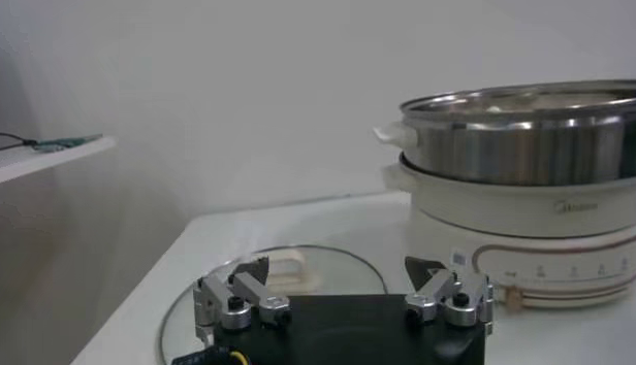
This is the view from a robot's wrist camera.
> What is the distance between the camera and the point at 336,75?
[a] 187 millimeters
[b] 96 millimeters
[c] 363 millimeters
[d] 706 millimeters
d
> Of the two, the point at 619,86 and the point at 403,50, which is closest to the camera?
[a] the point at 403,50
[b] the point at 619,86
b
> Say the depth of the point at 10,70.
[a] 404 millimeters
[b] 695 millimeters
b
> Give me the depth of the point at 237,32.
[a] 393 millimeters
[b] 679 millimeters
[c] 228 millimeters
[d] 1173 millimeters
b
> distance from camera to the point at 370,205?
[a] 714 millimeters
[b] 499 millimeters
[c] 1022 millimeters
a
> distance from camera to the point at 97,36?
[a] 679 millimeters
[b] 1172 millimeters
a
